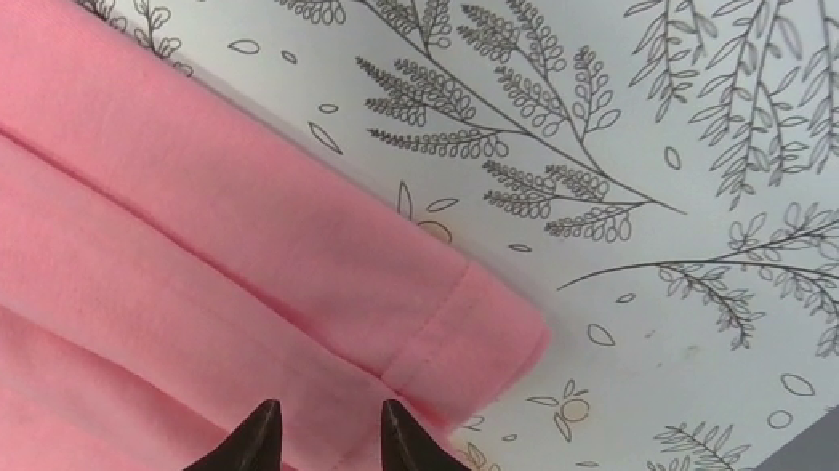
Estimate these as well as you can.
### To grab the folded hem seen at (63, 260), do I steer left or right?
Going by the photo, left.

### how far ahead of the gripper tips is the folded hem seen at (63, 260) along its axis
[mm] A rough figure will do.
That'd be 23 millimeters.

